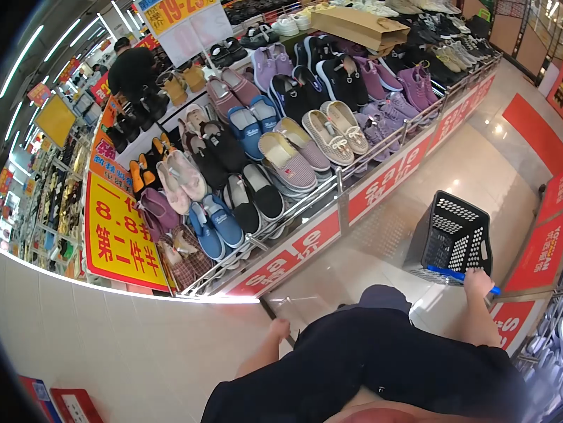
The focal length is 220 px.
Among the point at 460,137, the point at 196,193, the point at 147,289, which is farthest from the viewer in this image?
the point at 460,137

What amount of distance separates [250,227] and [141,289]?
1.508 ft

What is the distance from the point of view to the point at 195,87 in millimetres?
829

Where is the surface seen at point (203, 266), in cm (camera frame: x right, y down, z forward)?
(-29.5, 20.1, 75.6)

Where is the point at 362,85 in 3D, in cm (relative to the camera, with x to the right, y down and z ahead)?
(31.4, -51.4, 73.0)

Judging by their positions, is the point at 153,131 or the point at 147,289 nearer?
the point at 147,289

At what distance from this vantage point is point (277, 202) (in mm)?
727

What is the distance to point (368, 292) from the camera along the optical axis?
80.2 cm

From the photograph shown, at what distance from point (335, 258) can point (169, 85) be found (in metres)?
1.40

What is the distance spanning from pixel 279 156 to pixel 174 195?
1.425 ft

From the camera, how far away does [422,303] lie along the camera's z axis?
3.60 meters

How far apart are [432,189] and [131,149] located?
89.32 inches

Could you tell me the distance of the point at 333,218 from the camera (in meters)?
1.00

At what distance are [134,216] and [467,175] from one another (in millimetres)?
2652

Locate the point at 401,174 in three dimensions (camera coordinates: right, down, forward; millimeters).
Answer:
(720, -224, 1156)

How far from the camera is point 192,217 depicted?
0.77 metres

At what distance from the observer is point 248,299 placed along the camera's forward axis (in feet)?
3.89

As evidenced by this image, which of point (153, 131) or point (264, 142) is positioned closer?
point (264, 142)

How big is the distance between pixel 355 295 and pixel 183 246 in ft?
3.79

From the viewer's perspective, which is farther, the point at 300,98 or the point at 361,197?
the point at 361,197

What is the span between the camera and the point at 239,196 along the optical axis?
0.74 m

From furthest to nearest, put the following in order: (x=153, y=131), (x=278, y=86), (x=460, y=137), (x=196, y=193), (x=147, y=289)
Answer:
(x=460, y=137)
(x=153, y=131)
(x=196, y=193)
(x=278, y=86)
(x=147, y=289)

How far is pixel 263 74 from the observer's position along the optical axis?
79.0 cm
